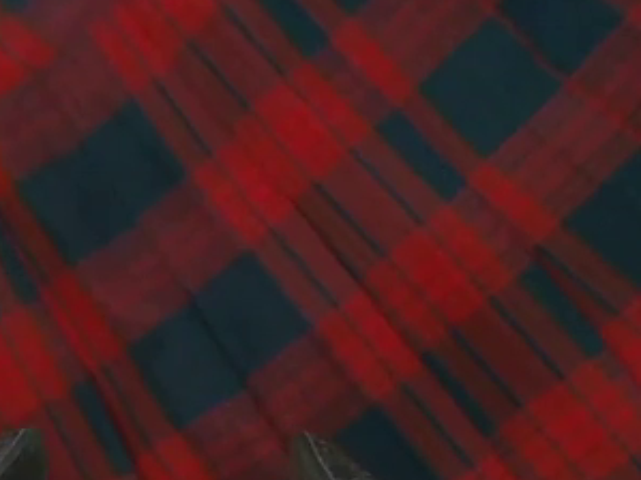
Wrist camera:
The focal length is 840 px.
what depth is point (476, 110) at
14.2 inches
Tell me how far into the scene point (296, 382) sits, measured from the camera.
13.3 inches
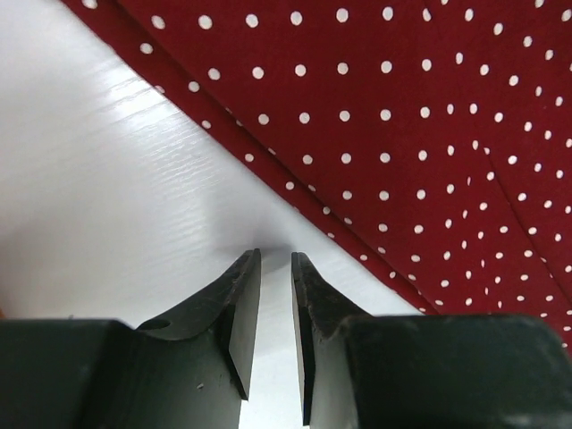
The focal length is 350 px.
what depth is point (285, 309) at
6.6 inches
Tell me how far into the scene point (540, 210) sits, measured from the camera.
6.1 inches
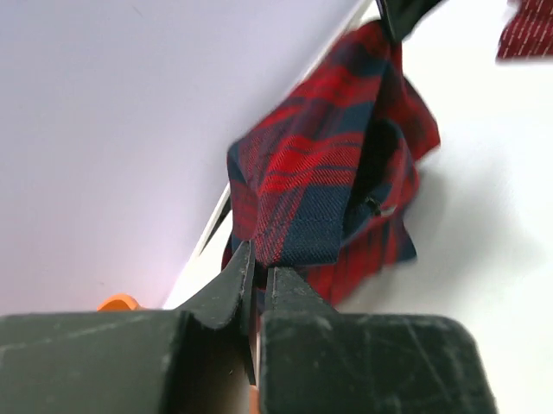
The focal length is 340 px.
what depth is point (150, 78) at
22.2 inches
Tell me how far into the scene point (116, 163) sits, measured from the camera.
22.9 inches
